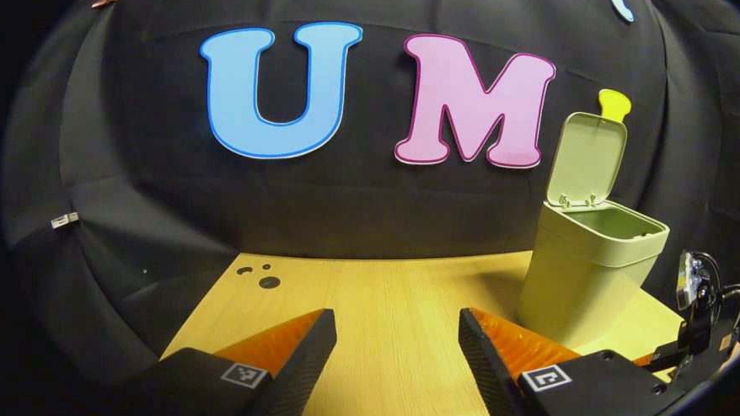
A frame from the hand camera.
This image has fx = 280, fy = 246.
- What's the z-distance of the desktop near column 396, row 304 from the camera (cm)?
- About 55.7 cm
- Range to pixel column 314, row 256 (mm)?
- About 707 mm
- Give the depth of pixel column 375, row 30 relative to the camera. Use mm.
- About 418 mm
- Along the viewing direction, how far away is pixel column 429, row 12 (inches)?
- About 15.7 in
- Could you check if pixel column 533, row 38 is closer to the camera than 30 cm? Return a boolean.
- False
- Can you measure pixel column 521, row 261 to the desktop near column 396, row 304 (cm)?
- About 42.1 cm
